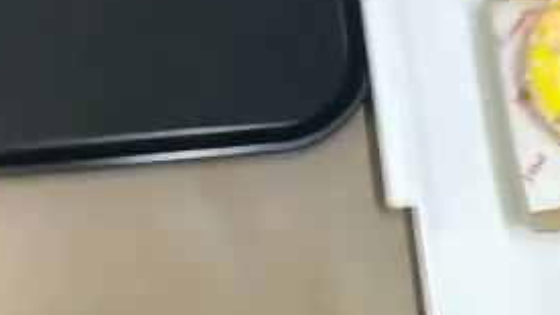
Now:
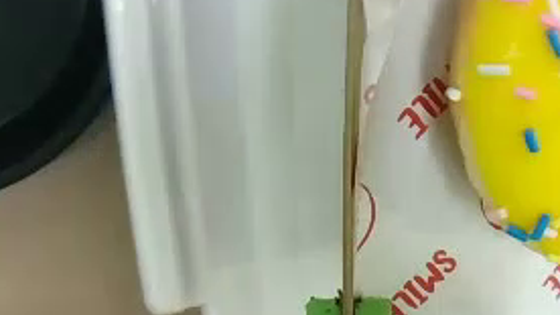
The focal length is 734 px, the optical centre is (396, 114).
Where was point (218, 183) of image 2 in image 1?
[421, 146]
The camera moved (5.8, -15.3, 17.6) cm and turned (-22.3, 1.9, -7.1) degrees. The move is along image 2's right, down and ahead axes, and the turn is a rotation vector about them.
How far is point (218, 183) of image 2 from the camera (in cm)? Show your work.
Same point in image 1: (421, 146)
Lens distortion: small
Corrected for the turn = (421, 146) rotated by (22.3, -1.9, 7.1) degrees = (411, -148)
Disparity in y = -148 - 183 = -331 px
Pixels from centre = -148 - 114 = -262 px
Depth = (focal length · move down - pixels from centre · move ahead) / disparity = (734 · (-15.3) - (-262) · 17.6) / (-331) = (-11230.2 - (-4611.2)) / (-331) = -6619 / (-331) = 20.0 cm
